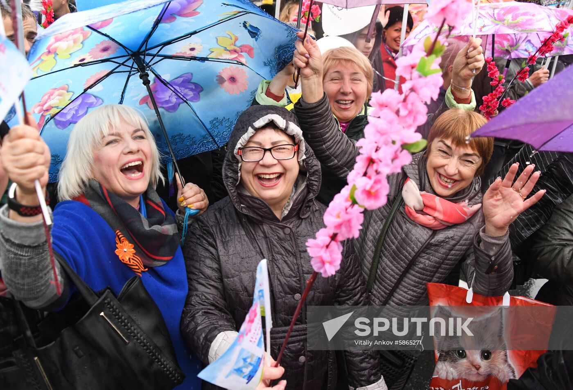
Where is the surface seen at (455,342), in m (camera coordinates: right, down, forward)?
(0.84, 0.73, 2.32)

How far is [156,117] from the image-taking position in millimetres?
2572

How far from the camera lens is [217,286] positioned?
2.02m

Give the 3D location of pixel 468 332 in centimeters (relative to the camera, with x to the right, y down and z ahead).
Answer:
(89, 67, 229)

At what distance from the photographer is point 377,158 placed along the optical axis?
1.11 metres

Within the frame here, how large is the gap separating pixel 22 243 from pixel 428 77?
1170 mm

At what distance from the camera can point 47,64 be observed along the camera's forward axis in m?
2.04

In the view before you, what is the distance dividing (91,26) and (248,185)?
40.0 inches

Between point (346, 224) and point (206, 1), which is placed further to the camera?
point (206, 1)

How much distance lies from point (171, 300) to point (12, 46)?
1.18 meters

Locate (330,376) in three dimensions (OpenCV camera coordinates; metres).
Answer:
(0.21, 0.86, 2.21)

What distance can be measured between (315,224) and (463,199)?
739 mm

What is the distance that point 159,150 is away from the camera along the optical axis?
2.62 meters

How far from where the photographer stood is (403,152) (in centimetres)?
110

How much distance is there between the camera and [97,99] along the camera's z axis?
7.57 ft

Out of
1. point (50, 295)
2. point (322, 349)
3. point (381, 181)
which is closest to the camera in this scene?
point (381, 181)

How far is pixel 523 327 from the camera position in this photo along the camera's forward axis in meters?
2.23

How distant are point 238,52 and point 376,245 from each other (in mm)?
1251

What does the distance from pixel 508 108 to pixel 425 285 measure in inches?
52.5

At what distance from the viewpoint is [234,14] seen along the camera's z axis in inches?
92.0

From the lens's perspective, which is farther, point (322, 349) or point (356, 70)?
point (356, 70)

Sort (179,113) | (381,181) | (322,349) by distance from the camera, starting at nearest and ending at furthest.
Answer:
(381,181), (322,349), (179,113)

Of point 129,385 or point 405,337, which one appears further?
point 405,337
